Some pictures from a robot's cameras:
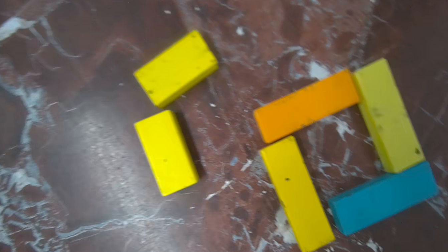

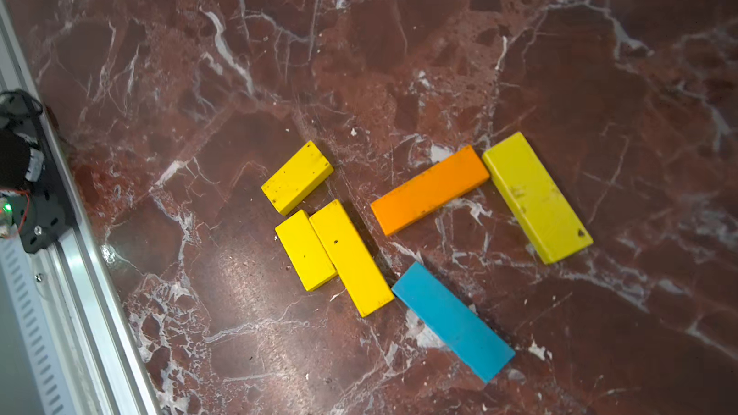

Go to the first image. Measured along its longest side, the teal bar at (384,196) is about 9.4cm.
